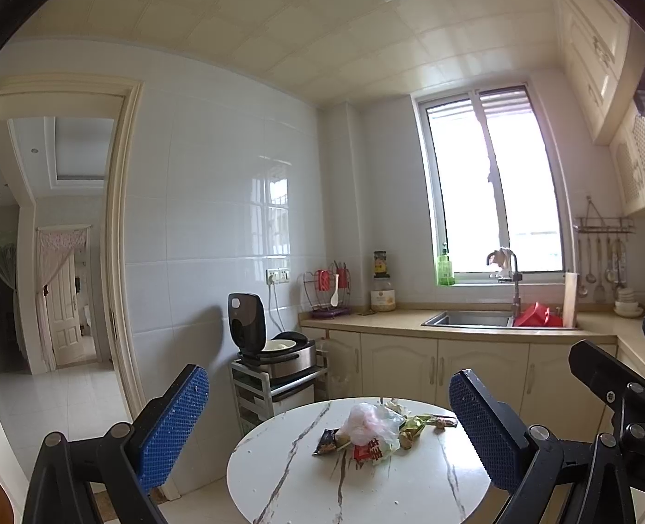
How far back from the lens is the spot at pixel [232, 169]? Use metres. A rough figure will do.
roughly 1.5 m
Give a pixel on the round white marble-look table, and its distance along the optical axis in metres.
[327, 510], 0.3 m
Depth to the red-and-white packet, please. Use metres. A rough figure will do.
roughly 0.5 m
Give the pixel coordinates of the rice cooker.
[276, 348]
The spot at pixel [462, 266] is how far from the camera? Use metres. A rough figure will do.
roughly 1.8 m
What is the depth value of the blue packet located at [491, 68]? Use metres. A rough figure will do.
no blue packet in view
